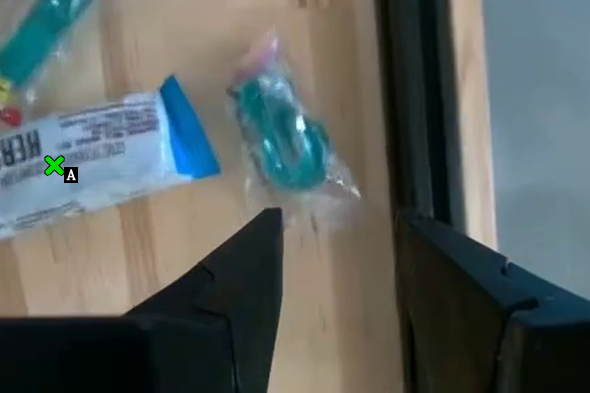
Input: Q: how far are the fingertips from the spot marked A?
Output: The spot marked A lies roughly 8.4 cm from the fingertips.
